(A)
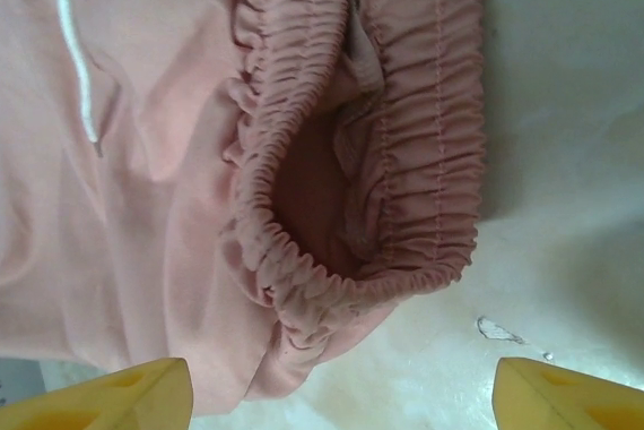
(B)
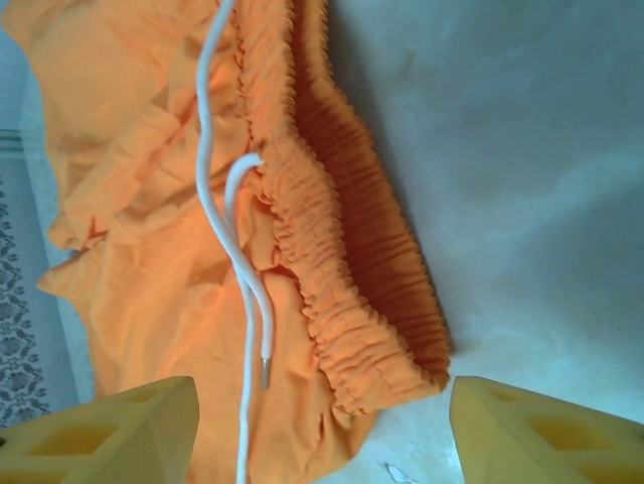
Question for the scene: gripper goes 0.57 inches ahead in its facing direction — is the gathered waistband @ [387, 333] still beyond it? Yep
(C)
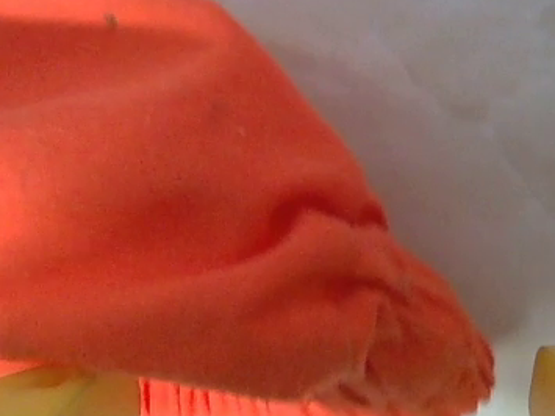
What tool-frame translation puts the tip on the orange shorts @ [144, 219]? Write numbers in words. Left by one inch, up by one inch and forward by zero inches
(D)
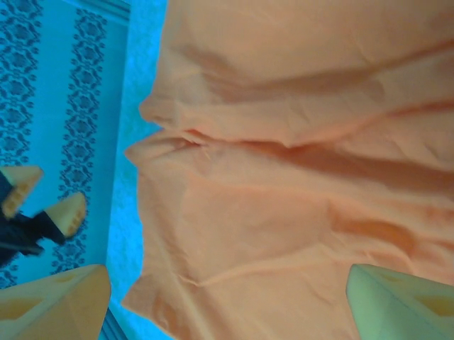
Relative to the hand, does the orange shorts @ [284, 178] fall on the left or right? Right
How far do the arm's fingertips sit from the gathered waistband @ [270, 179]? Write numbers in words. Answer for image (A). Two inches
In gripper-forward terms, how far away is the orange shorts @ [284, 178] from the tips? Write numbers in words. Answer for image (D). Five inches
